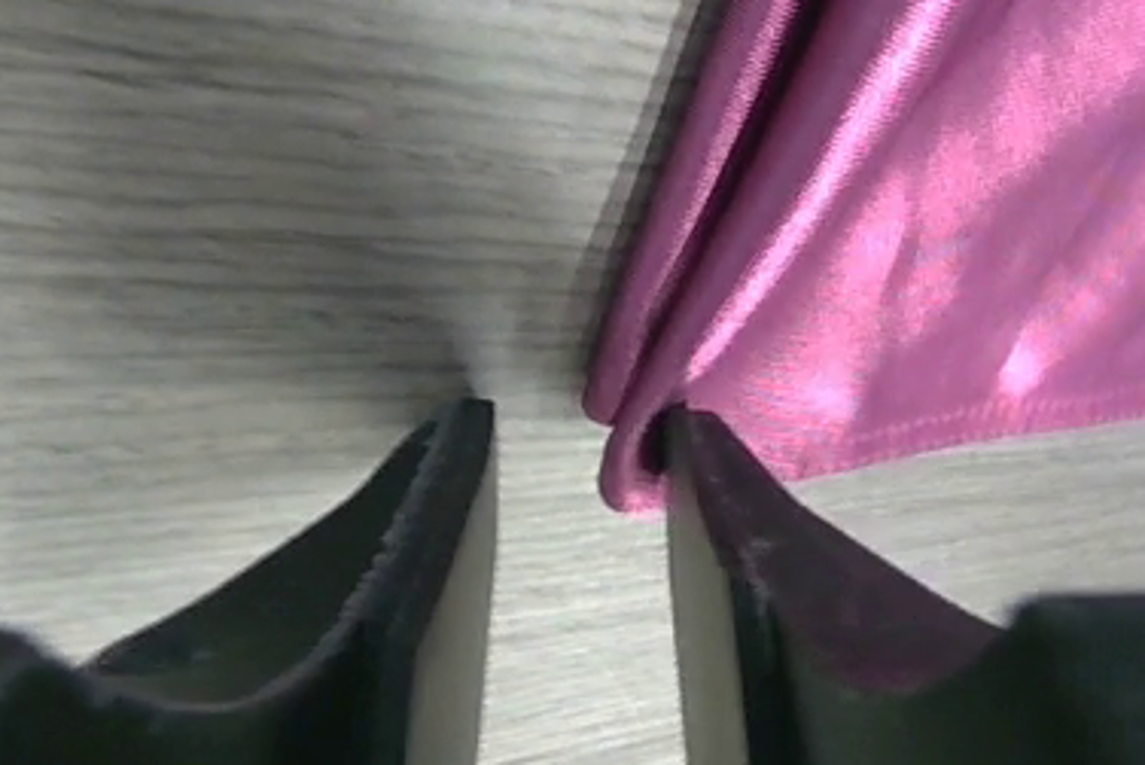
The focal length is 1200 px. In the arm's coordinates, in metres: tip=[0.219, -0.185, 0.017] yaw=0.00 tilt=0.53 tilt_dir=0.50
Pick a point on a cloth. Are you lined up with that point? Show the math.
Cloth: pixel (1137, 74)
Going straight down, the gripper lands at: (546, 386)
Offset right in the image ≈ 0.094 m
Offset up in the image ≈ 0.025 m
Image right, in the arm's axes = (cos(yaw), sin(yaw)) = (cos(0.00), sin(0.00)) = (1.000, 0.000)
Image up, in the arm's axes = (-sin(yaw), cos(yaw)) = (0.000, 1.000)
Move = offset right × image right + offset up × image up = 0.094 × (1.000, 0.000) + 0.025 × (0.000, 1.000) = (0.094, 0.025) m
Target = tip + move = (0.219, -0.185) + (0.094, 0.025) = (0.313, -0.160) m
Length of the move = √(0.094² + 0.025²) = 0.097 m
Lined up (within 0.02 m)? 0.097 ≥ 0.02, so no
